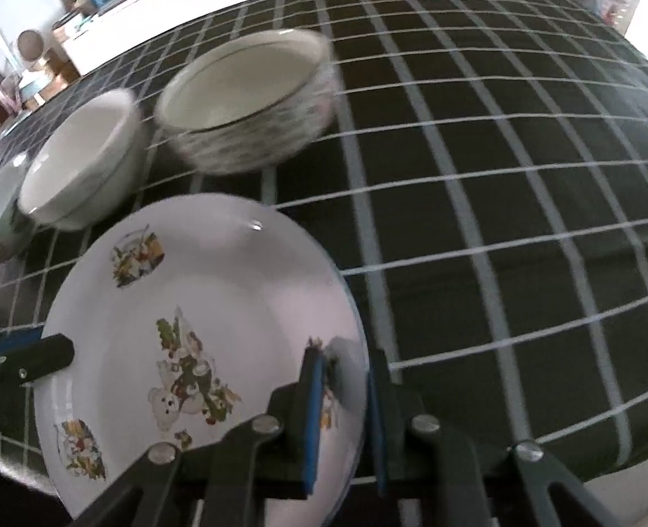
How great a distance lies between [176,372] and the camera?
0.484ft

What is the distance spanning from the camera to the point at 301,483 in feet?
0.208

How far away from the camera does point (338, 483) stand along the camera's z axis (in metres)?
0.094

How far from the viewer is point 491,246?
0.155 metres

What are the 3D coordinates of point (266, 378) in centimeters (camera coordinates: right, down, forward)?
(-2.4, 4.7, 13.6)

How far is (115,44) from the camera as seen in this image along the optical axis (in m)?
1.225

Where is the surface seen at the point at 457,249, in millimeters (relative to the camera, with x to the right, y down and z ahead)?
(65, -7, 158)

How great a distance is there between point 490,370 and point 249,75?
219 millimetres

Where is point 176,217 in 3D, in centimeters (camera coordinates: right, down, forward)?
(-7.3, -2.3, 15.7)

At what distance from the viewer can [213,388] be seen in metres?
0.140

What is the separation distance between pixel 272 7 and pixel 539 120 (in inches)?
13.92

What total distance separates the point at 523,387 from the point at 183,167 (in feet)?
0.806

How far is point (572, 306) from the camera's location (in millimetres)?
132

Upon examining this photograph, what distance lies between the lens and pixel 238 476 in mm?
59

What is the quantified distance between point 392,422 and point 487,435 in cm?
7.2

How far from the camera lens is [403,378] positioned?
137 mm

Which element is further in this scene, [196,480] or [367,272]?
[367,272]

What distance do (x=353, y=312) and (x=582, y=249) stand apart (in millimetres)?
131

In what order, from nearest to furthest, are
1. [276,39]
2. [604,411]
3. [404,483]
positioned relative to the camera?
[404,483], [604,411], [276,39]

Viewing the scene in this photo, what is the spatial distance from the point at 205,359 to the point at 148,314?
0.146 feet

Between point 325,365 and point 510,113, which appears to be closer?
point 325,365

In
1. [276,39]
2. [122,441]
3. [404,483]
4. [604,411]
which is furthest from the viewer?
[276,39]

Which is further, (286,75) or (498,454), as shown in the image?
(286,75)
